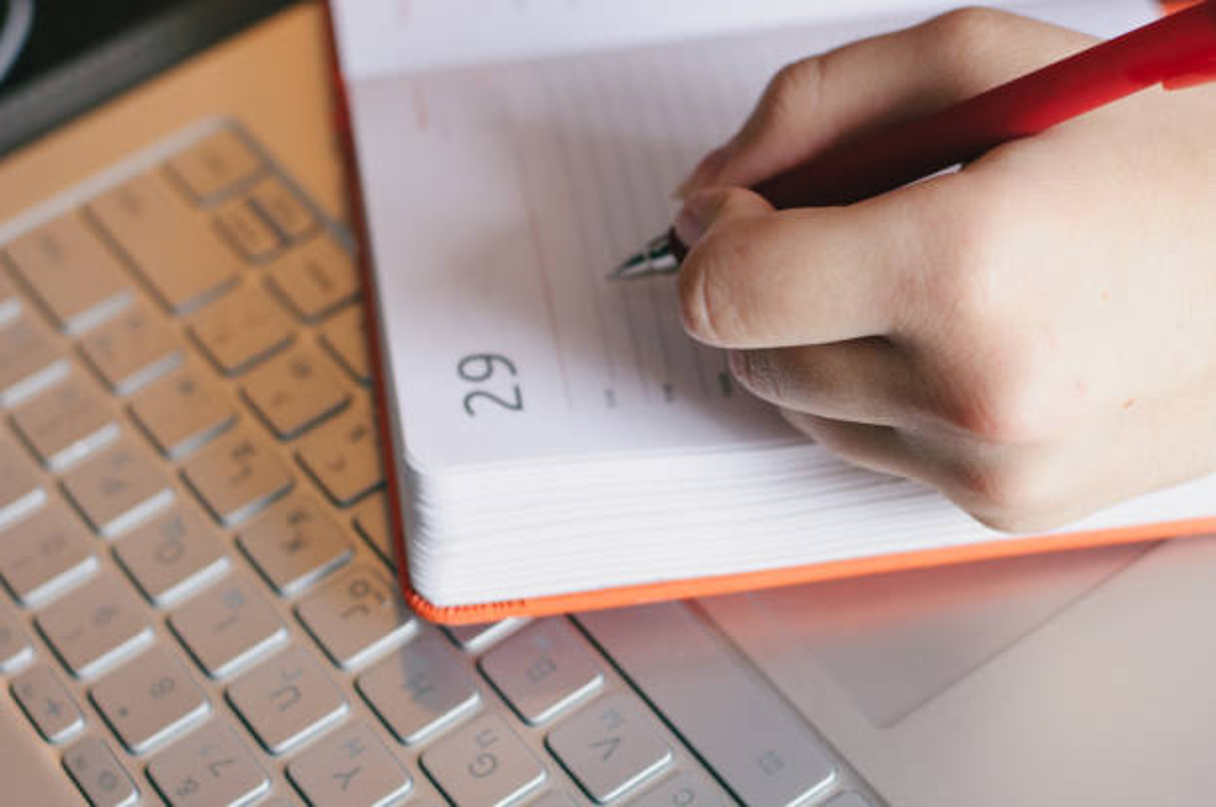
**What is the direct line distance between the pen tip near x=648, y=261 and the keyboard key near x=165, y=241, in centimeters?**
Best guess: 8.9 centimeters.

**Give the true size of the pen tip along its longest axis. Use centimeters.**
1.1 centimeters or so.

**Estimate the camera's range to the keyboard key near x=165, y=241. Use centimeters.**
Roughly 32.9 centimeters from the viewpoint.

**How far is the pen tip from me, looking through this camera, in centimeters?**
Looks like 29.6 centimeters.

